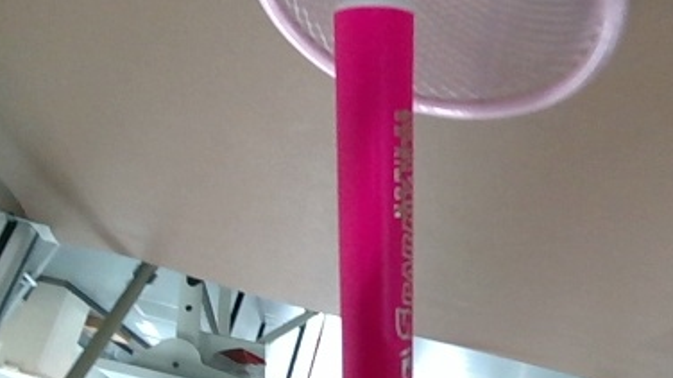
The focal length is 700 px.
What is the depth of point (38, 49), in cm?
39.4
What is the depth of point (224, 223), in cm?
58.5
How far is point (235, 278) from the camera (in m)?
0.723
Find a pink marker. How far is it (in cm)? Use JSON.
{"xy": [373, 18], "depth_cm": 12.2}
